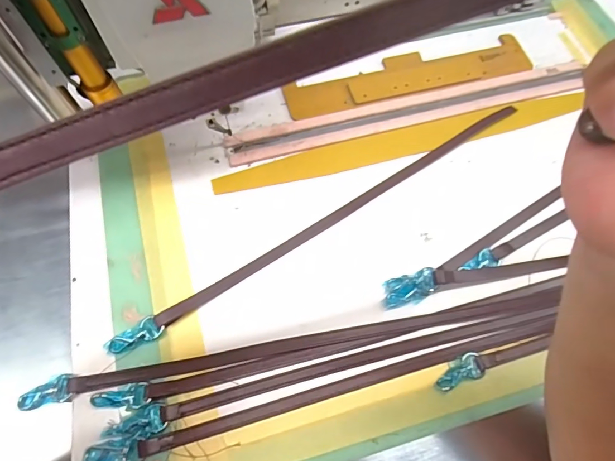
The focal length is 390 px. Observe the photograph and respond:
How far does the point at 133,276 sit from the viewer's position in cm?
38.7

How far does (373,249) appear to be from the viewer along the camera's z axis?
1.323 feet

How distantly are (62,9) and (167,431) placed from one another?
0.332 metres

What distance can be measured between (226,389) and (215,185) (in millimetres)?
212

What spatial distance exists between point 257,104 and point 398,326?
1.016 ft

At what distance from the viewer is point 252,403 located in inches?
13.51

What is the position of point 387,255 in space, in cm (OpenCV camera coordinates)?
(8.3, 2.6, 40.1)

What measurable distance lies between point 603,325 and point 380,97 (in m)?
0.361

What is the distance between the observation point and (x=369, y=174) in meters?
0.438

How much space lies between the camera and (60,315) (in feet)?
1.230

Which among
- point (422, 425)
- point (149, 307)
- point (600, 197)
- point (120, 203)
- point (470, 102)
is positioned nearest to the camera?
point (600, 197)

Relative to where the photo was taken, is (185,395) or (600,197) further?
(185,395)

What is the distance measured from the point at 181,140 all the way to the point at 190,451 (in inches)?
12.69

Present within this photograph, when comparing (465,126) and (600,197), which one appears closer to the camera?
(600,197)

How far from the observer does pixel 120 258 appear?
15.55 inches

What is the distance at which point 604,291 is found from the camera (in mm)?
175

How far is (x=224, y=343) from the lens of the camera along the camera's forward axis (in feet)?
1.207

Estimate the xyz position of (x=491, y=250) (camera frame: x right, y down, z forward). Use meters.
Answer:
(0.188, 0.020, 0.397)

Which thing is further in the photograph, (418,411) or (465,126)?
(465,126)

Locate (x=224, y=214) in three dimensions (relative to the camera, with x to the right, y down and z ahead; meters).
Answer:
(-0.090, -0.017, 0.420)

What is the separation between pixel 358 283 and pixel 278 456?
170 mm

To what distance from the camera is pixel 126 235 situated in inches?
15.99

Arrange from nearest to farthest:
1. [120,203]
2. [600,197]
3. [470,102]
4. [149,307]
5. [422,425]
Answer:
[600,197] < [422,425] < [149,307] < [120,203] < [470,102]
